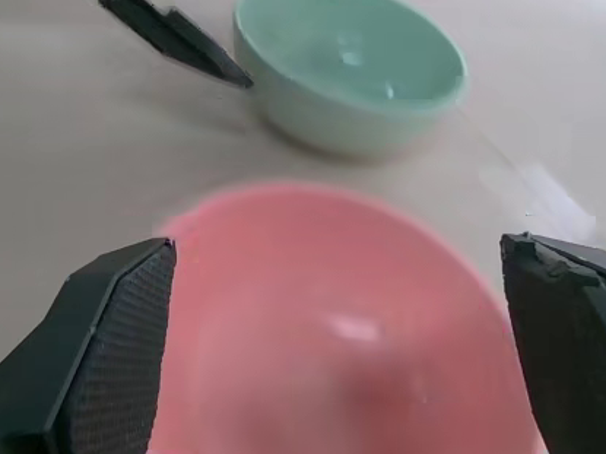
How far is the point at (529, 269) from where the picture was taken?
Maybe 9.2 cm.

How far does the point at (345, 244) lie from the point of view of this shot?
The point at (345, 244) sits about 24.7 cm away.

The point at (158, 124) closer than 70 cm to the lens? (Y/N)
Y

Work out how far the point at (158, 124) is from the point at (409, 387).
Roughly 18.0 cm in a straight line.

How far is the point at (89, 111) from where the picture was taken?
Roughly 29.4 cm.

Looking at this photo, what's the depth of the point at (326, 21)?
It's roughly 36.7 cm from the lens.

